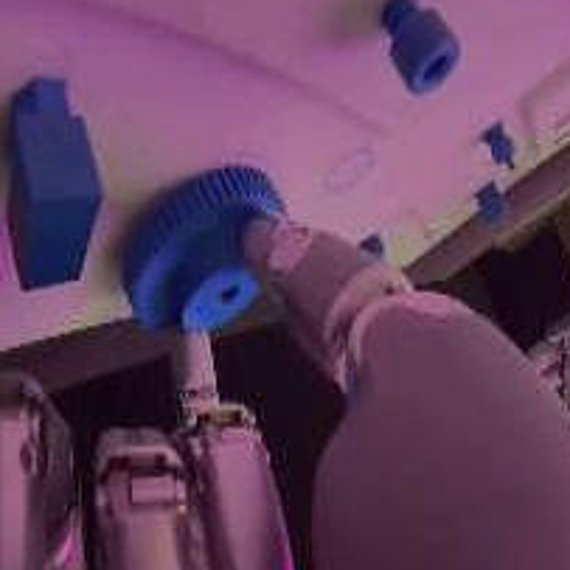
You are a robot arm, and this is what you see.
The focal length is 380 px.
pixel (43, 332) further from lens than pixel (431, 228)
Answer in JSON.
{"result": false}
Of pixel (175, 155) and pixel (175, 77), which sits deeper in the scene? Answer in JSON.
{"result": "pixel (175, 155)"}
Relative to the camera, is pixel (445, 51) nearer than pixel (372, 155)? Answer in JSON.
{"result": true}
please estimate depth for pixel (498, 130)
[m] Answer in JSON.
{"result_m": 0.197}
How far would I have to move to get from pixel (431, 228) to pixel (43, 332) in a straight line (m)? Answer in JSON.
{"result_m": 0.298}
